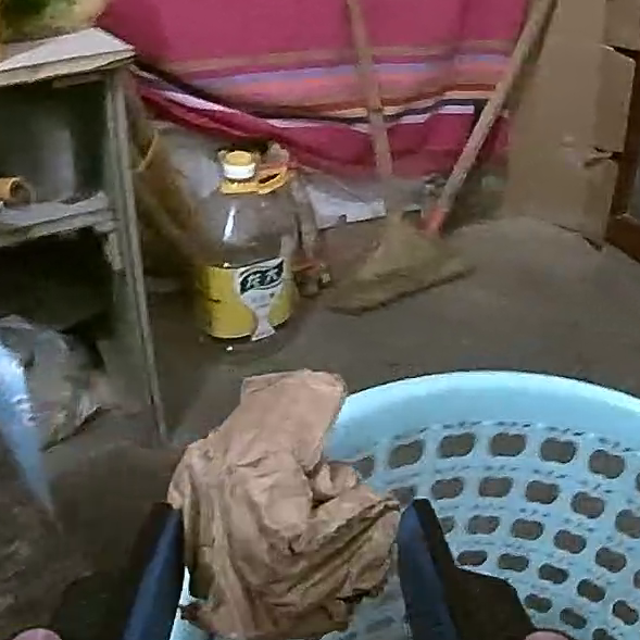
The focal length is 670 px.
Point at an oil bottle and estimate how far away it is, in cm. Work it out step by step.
Position in the image: (247, 290)
Endpoints: (247, 151), (247, 346)
Apparent size = 346 − 151 = 195 px
True size ≈ 31.1 cm
Distance from the camera = focal length × true size ÷ apparent size = 670 × 31.1 ÷ 195 = 106.9 cm
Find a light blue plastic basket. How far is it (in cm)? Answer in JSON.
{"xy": [634, 530], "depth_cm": 26.9}
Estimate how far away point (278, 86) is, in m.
1.181
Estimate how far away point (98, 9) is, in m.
0.790
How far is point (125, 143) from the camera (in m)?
0.702
